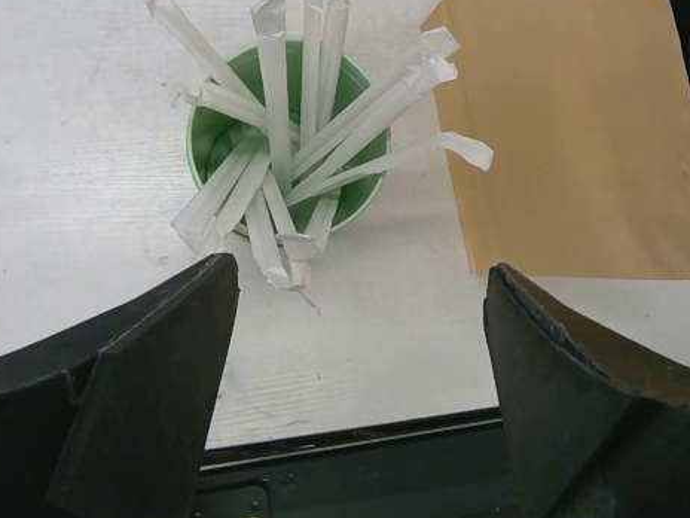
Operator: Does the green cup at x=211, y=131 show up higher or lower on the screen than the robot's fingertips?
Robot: higher
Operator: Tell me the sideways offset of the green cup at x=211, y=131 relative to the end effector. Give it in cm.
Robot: left: 9.1
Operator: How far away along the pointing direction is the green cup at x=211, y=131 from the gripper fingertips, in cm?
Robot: 15.5
